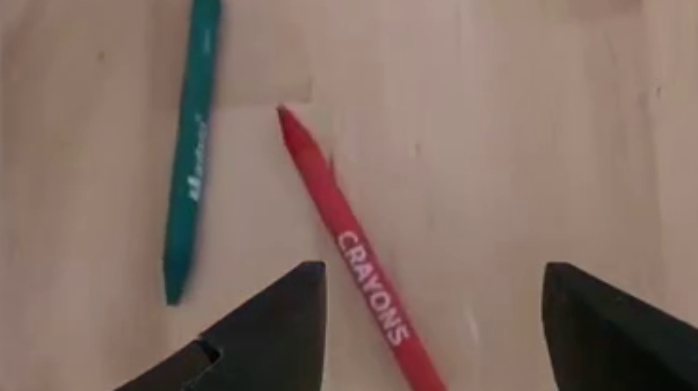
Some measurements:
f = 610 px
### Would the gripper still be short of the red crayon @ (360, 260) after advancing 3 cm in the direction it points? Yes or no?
yes

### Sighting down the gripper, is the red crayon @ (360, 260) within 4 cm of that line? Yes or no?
yes

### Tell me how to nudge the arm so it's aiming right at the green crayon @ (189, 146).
6.4 cm to the left, then 0.6 cm up

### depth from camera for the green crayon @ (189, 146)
roughly 16.7 cm

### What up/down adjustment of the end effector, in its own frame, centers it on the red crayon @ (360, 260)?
2.0 cm down

